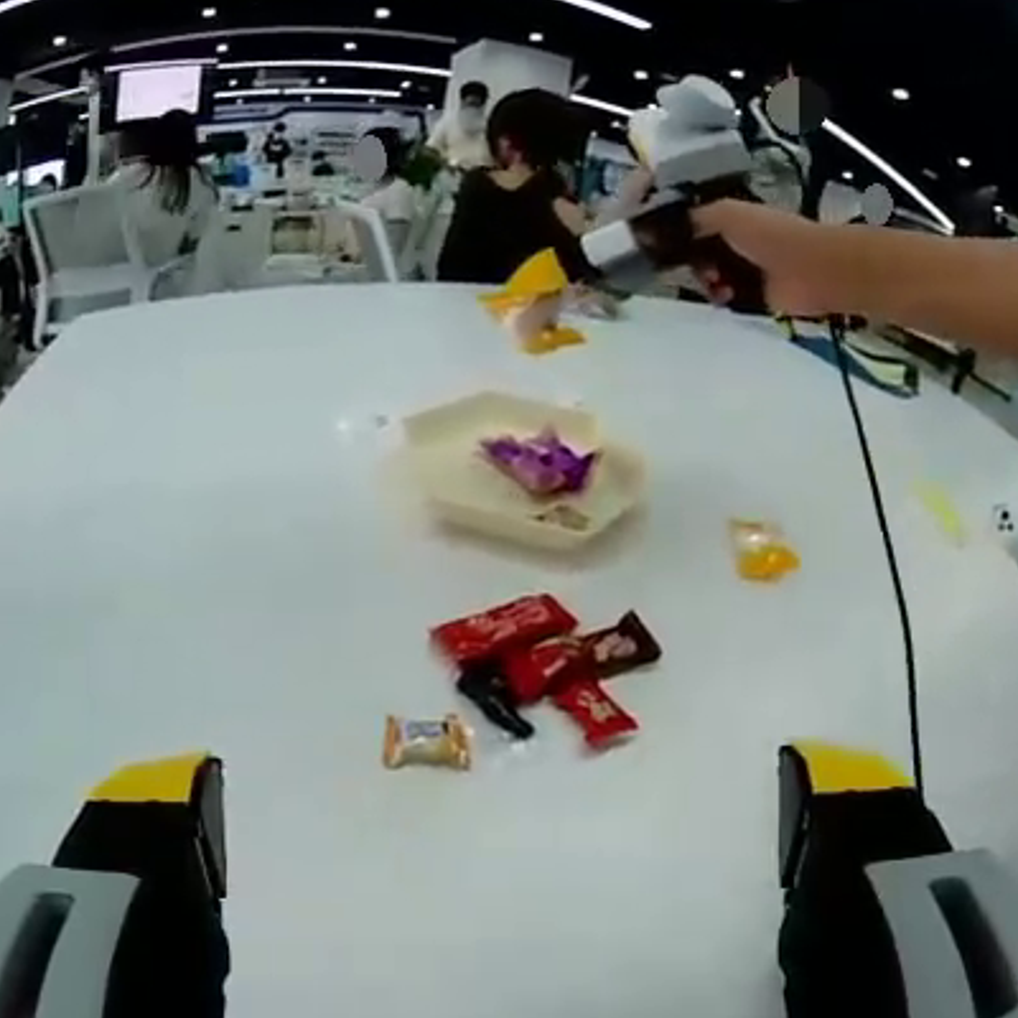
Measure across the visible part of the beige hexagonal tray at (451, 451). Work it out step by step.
Actual size ~ 20.2 cm
Edges: (408, 446), (642, 497)
Size in pixels = sqrt((642 - 408)**2 + (497 - 446)**2) = 239 px
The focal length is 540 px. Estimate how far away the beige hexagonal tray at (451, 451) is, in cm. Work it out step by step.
Distance = focal length * actual size / size in pixels = 540 * 20.2 / 239 = 45.6 cm
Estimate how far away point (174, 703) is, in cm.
24.0
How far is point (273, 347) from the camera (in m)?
0.66
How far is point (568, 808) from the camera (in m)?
0.23
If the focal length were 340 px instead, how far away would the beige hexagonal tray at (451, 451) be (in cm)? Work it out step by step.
Distance = focal length * actual size / size in pixels = 340 * 20.2 / 239 = 28.7 cm
